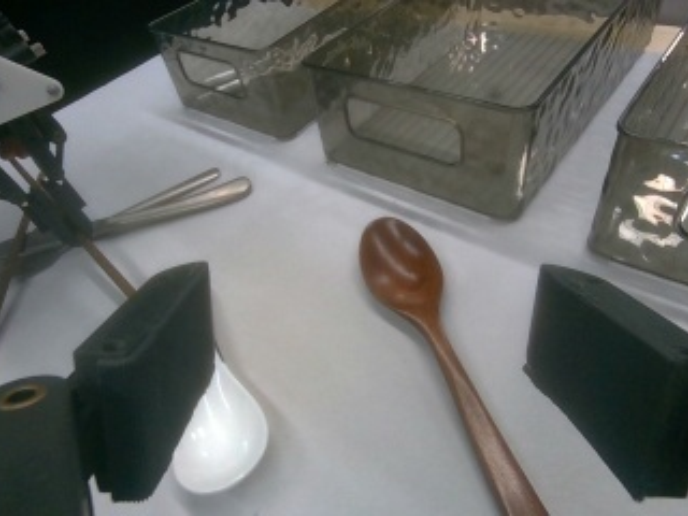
camera-to-spot at column 123, row 327 distance (centimetres) = 7
the white ceramic spoon at column 224, row 428 camera distance (centimetres) = 21
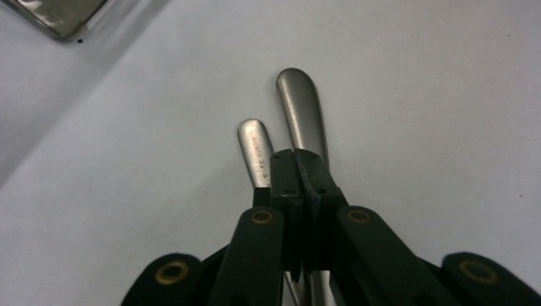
camera-to-knife handle at column 304, row 109 distance (centimetres) = 12
the spot at column 496, row 65 camera distance (centimetres) = 13
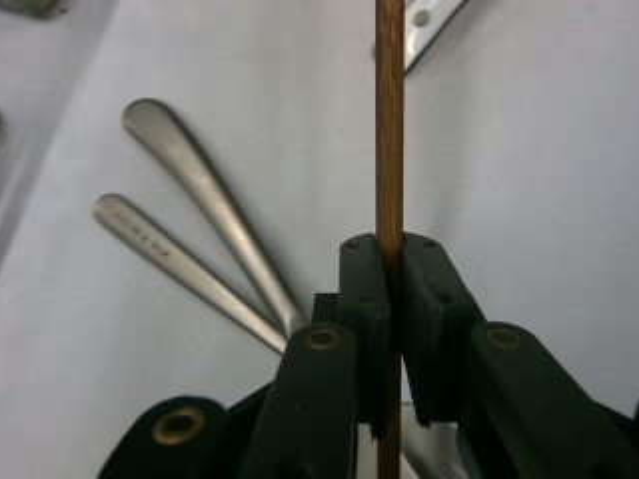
camera-to-brown chopstick at column 390, row 120 distance (centimetres) = 9
the spot at column 90, row 130 camera distance (centimetres) = 18
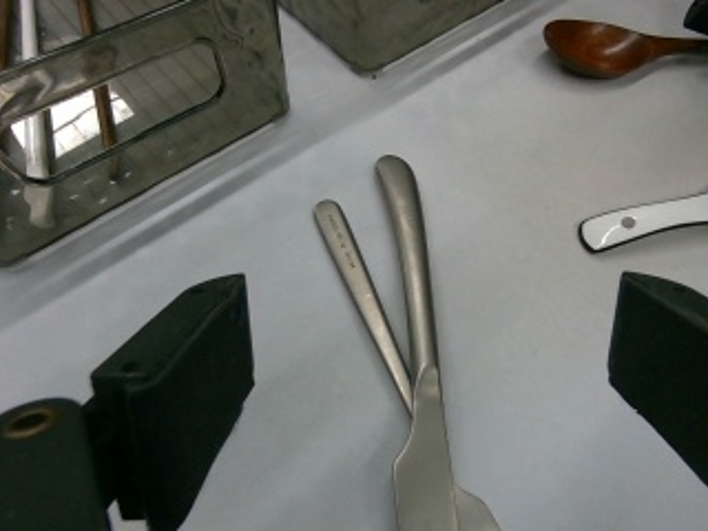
camera-to-crossed knife at column 412, row 321 distance (centimetres) = 19
the spot at column 695, row 401 camera distance (centimetres) = 7
